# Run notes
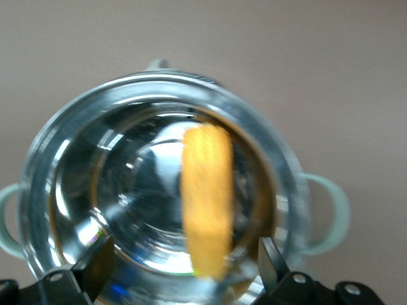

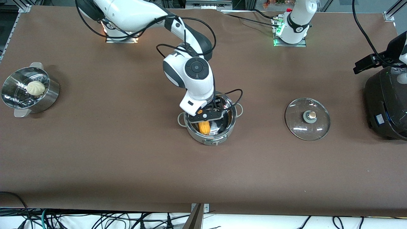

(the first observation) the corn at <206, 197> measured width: 4.5 cm
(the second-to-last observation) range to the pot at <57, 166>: 20.8 cm
